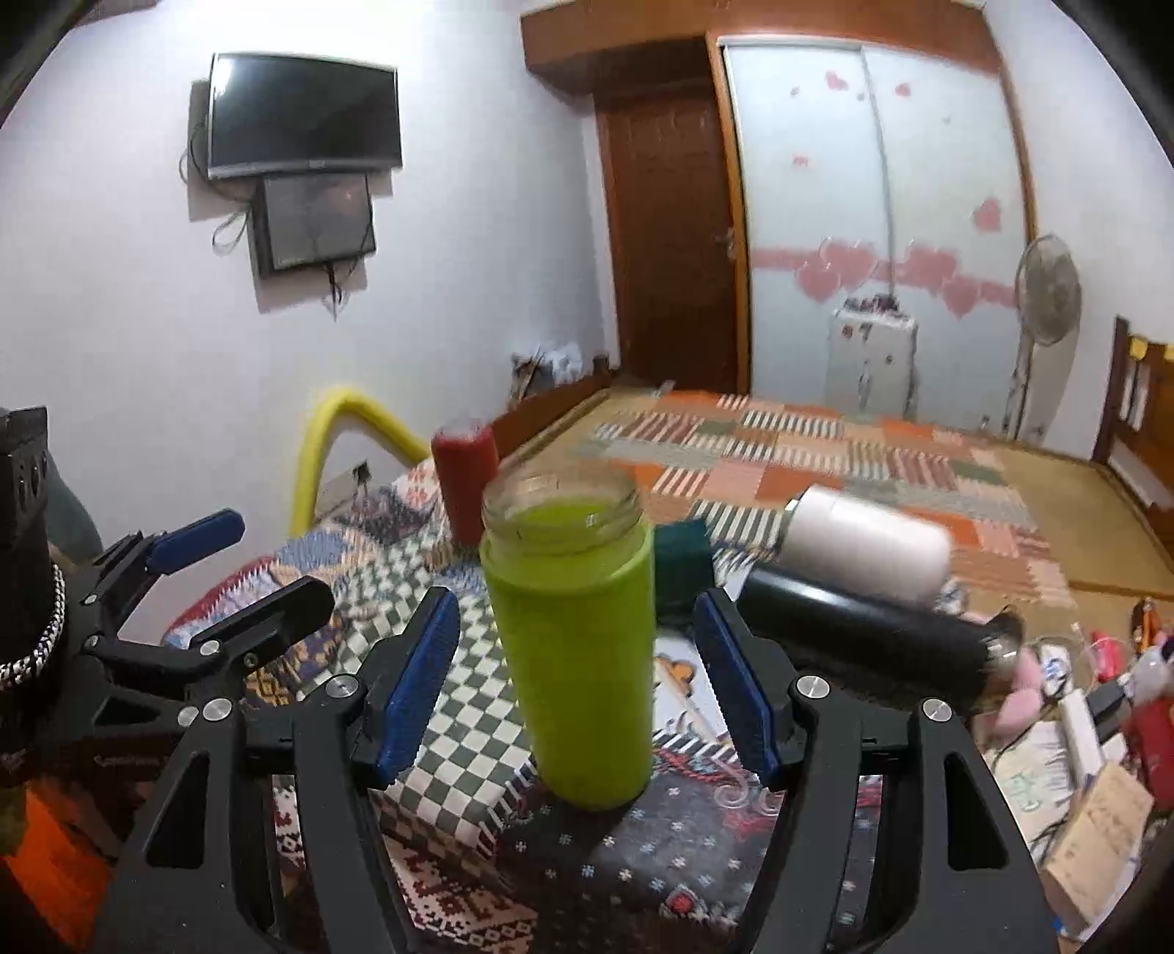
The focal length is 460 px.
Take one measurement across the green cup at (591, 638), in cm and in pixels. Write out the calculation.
Actual size ≈ 5.6 cm
Opposite edges: (501, 641), (654, 636)
Size in pixels = sqrt((654 - 501)^2 + (641 - 636)^2) = 153 px
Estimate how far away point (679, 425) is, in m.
1.216
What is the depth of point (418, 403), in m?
1.619
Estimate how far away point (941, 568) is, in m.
0.235
